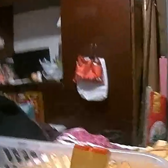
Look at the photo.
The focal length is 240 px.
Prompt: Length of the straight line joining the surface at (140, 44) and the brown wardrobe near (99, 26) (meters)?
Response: 0.47

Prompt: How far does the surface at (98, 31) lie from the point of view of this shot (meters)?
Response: 2.46

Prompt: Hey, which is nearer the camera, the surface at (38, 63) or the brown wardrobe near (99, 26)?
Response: brown wardrobe near (99, 26)

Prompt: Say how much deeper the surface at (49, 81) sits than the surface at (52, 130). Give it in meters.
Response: 1.16

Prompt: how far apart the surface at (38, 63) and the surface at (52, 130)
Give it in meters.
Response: 1.56

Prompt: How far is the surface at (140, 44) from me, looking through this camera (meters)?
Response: 2.52

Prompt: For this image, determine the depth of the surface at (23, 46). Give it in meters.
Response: 3.43

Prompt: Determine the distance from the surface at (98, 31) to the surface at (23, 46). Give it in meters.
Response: 1.41

